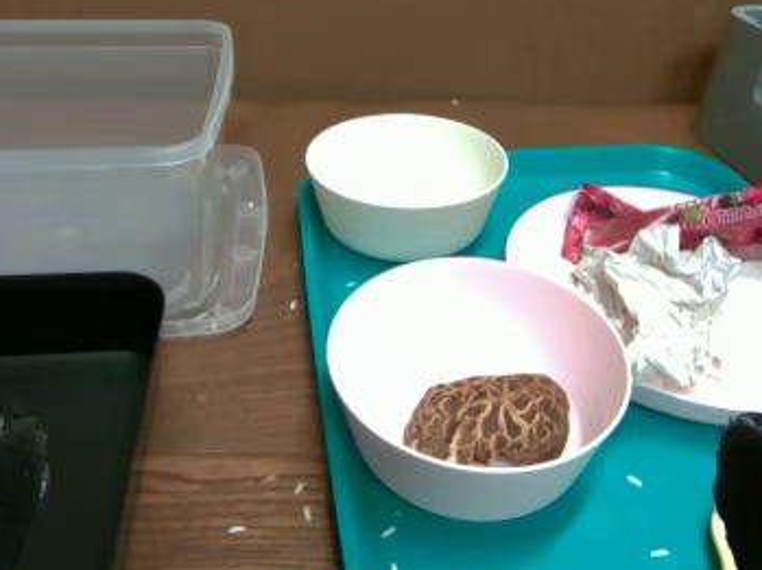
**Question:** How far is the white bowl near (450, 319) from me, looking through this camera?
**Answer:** 31.9 cm

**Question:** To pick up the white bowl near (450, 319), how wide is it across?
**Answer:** 11.3 cm

